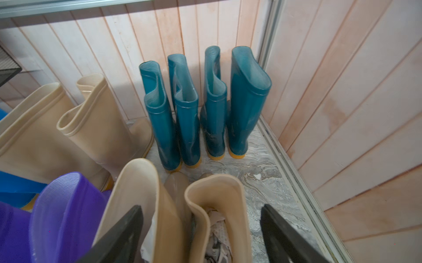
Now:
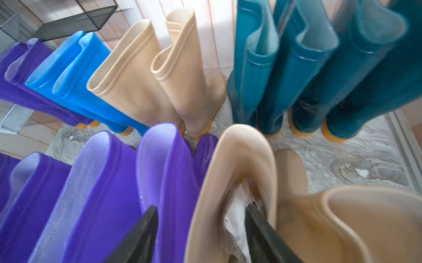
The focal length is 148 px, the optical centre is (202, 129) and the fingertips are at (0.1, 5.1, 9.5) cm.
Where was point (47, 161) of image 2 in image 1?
out of view
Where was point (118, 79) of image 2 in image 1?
[15, 141]
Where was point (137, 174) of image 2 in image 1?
[31, 232]
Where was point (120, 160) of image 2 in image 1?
[11, 225]
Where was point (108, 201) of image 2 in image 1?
out of view
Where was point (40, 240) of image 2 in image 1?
out of view
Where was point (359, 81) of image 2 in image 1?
[223, 116]
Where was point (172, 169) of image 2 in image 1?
[74, 217]
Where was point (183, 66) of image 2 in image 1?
[96, 120]
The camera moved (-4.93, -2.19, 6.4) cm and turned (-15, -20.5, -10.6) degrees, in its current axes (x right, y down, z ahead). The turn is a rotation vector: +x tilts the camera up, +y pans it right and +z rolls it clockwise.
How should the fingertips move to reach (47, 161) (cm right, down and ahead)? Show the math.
Match in image 1: out of view, so can't triangulate
Estimated depth ~ 19.7 cm
Right of the camera ~ -20.8 cm
Down from the camera ~ 4.0 cm
Offset = (right, down, depth) - fingertips = (-20.8, 4.0, 19.7) - (0.1, 5.1, 9.5) = (-20.9, -1.1, 10.2) cm
Between the fingers? no
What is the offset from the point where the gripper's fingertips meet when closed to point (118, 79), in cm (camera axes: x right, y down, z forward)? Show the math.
Match in image 1: (15, 141)
Lens distortion: small
Without the rotation = (15, 141) rotated by (15, 20.5, 10.6) degrees = (112, 82)
Disparity in x = 112 - 118 = -6 px, too small to triangulate
Estimated depth ~ 26.0 cm
Right of the camera ~ -14.8 cm
Down from the camera ~ -8.2 cm
Offset = (right, down, depth) - fingertips = (-14.8, -8.2, 26.0) - (0.1, 5.1, 9.5) = (-14.9, -13.3, 16.5) cm
Between the fingers? no
